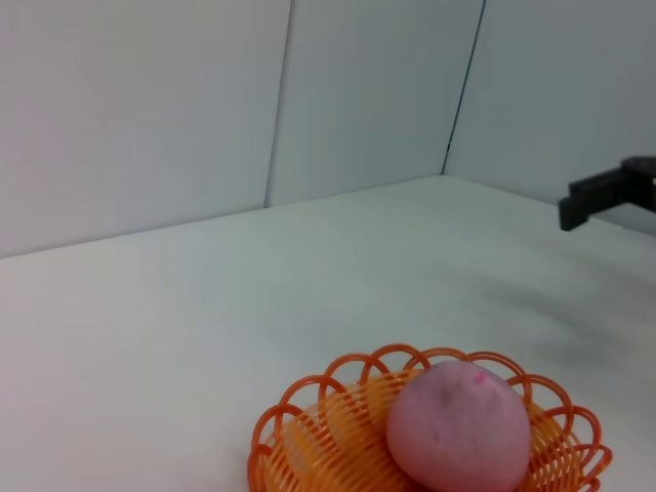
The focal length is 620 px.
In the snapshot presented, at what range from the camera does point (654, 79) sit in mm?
730

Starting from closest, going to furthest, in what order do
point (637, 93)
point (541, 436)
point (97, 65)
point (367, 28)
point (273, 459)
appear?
point (273, 459), point (541, 436), point (97, 65), point (367, 28), point (637, 93)

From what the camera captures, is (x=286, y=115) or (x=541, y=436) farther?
(x=286, y=115)

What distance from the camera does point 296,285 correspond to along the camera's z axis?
477 mm

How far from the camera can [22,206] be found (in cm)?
44.2

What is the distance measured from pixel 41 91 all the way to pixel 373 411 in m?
0.307

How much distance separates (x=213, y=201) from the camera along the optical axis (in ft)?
1.897

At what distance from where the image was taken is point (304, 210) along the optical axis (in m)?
0.652

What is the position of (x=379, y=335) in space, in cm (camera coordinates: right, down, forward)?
(4.0, 5.8, 42.1)

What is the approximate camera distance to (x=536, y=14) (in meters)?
0.787

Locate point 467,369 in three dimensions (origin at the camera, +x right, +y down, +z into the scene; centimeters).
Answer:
(6.6, 5.4, 28.2)

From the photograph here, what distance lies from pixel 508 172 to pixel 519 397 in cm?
61.6

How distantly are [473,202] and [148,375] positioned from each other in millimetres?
544

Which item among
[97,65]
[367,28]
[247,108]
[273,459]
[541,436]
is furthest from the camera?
[367,28]

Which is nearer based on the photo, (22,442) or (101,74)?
(22,442)

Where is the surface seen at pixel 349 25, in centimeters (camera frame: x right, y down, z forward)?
(2.8, -22.6, 63.3)

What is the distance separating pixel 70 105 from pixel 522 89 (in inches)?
23.01

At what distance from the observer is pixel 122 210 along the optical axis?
50.7cm

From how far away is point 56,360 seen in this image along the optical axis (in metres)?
0.342

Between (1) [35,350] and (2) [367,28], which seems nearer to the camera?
(1) [35,350]

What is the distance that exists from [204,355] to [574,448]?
0.202 meters

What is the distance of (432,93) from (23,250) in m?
0.536

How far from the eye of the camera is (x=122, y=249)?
491mm
